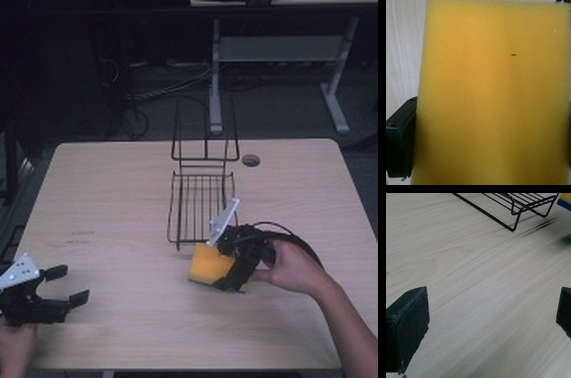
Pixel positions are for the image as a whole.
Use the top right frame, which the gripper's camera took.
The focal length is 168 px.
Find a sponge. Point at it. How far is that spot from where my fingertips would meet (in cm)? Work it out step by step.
Where the fingertips would meet: pixel (483, 102), depth ≈ 11.2 cm
Sponge: pixel (495, 92), depth ≈ 7.1 cm
Forward = object depth - fingertip depth = 7.1 - 11.2 = -4.1 cm
Right of the fingertips ≈ 0.2 cm
Down from the fingertips ≈ -0.6 cm
Straight-line distance = √(forward² + right² + down²) = √((-4.1)² + 0.2² + (-0.6)²) = 4.1 cm
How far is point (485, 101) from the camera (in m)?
0.071
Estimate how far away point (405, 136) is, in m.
0.066
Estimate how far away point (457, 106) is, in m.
0.071
